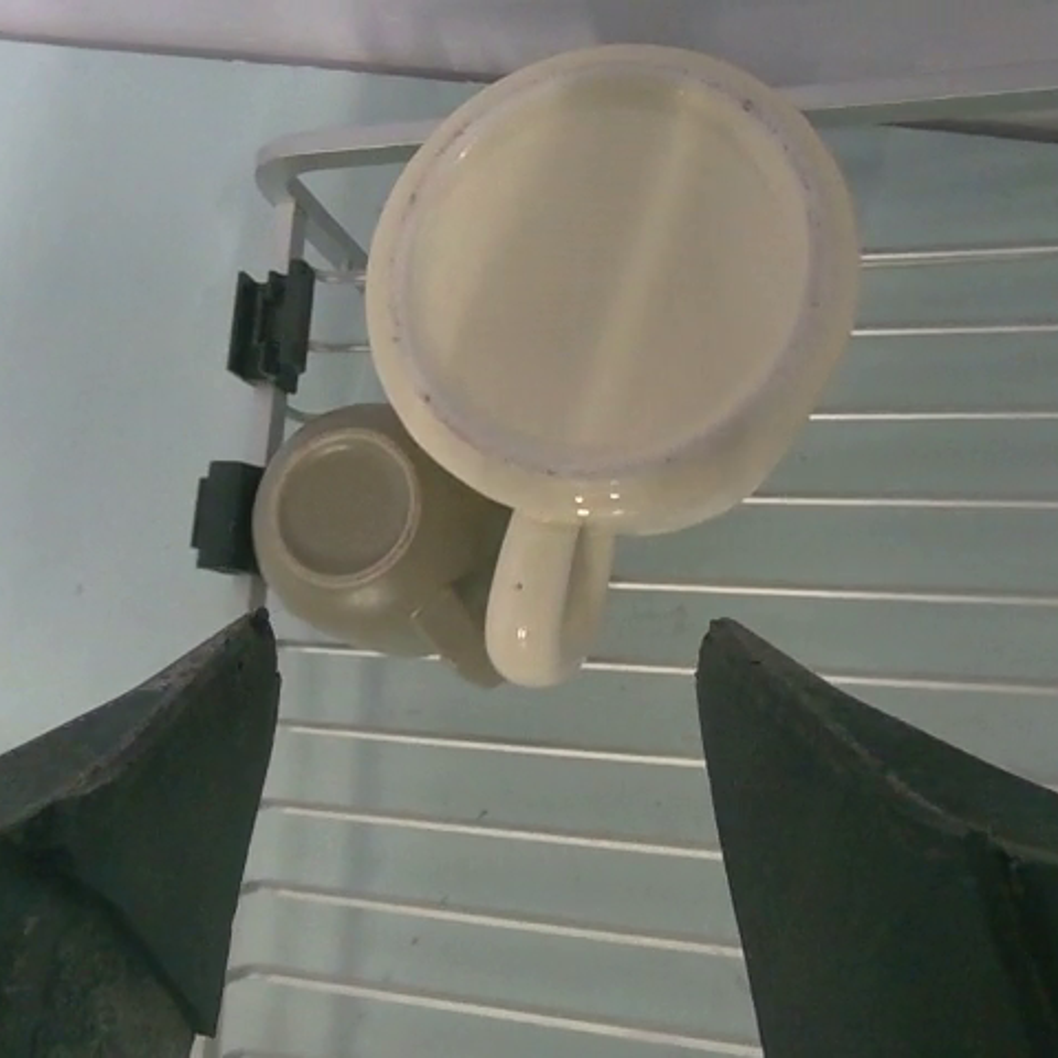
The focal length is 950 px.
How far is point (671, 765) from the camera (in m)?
0.297
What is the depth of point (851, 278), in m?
0.183
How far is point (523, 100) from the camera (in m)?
0.200
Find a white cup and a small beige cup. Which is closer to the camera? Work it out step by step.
White cup: at (613, 285), depth ≈ 19.2 cm
Small beige cup: at (380, 534), depth ≈ 23.0 cm
Compare the depths: 19.2 < 23.0
Answer: white cup
